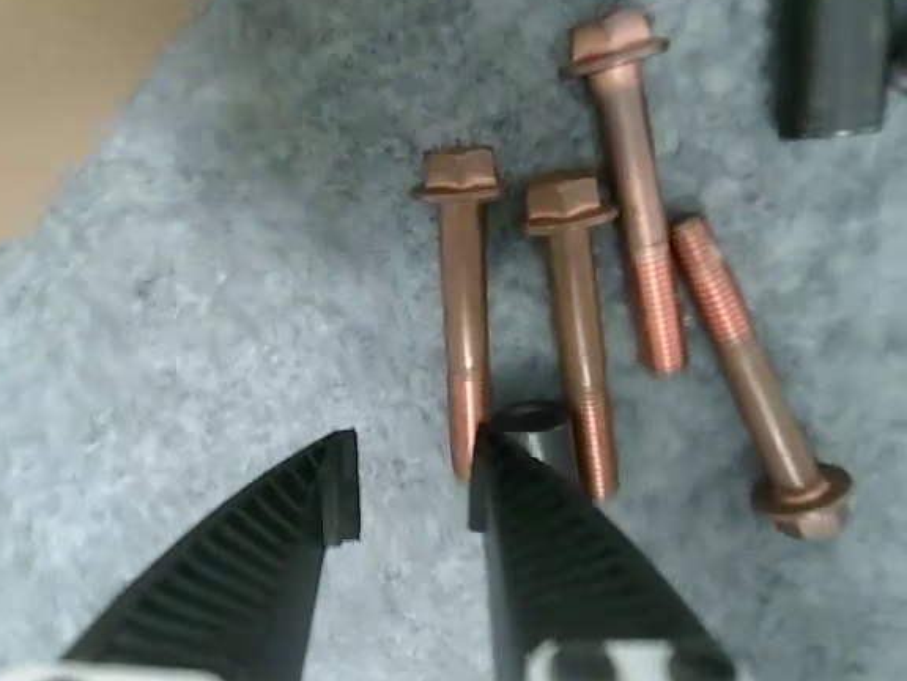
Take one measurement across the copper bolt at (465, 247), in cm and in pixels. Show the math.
True size ≈ 5.9 cm
Endpoints: (452, 148), (488, 414)
Apparent size = sqrt((488 - 452)^2 + (414 - 148)^2) = 268 px
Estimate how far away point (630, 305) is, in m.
0.157
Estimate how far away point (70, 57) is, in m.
0.120
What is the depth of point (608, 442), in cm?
15.8
